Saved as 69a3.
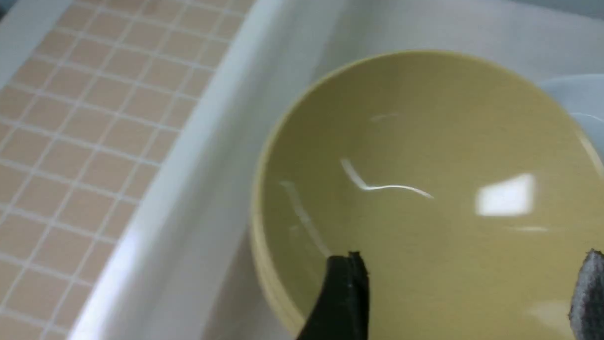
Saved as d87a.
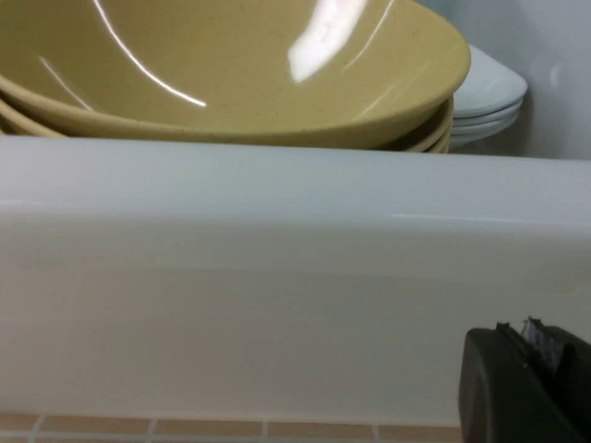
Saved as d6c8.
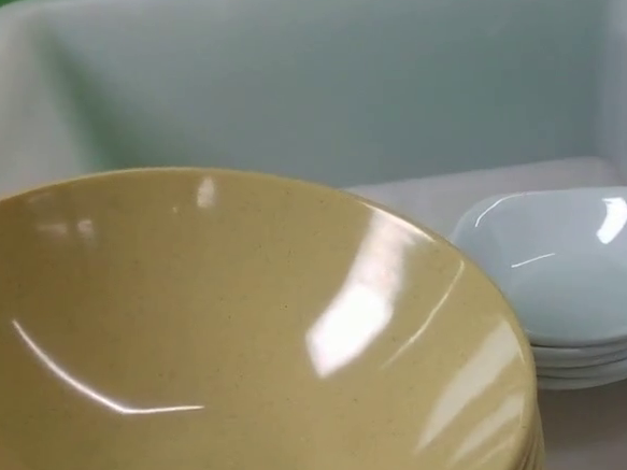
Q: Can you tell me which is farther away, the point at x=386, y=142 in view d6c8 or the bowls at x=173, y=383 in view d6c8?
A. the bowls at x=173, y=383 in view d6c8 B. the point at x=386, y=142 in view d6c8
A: B.
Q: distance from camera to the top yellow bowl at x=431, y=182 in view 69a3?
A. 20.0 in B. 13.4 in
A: B.
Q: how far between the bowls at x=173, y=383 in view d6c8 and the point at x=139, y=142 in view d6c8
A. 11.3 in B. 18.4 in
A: A.
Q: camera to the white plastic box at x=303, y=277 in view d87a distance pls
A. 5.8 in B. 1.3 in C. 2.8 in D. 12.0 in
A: A.
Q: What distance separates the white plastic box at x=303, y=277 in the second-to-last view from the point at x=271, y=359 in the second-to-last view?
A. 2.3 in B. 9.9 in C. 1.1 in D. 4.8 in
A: A.
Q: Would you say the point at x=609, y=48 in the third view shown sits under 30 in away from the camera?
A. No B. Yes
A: B.
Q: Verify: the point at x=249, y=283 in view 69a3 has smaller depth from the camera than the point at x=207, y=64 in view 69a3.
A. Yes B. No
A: A.
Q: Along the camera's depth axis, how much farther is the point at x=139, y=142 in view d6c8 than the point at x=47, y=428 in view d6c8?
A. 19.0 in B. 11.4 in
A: B.
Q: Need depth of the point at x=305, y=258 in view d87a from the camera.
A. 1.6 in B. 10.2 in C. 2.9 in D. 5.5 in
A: D.
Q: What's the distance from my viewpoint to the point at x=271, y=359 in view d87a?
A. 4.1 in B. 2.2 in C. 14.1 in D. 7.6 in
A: D.
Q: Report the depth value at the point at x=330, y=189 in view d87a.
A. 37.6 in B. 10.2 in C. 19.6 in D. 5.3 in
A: D.
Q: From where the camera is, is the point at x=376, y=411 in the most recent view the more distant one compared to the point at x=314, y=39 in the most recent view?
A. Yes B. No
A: B.
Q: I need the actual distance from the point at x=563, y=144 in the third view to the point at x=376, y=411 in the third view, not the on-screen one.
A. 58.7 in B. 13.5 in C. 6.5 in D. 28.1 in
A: B.
